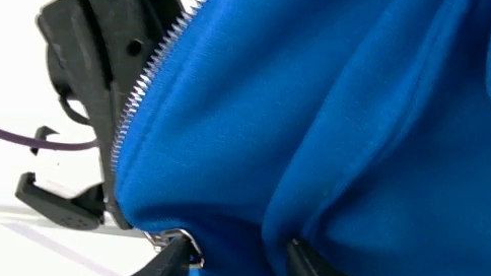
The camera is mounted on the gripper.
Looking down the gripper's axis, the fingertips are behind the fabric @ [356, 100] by 1.1 cm.
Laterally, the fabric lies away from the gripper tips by 3.5 cm right.
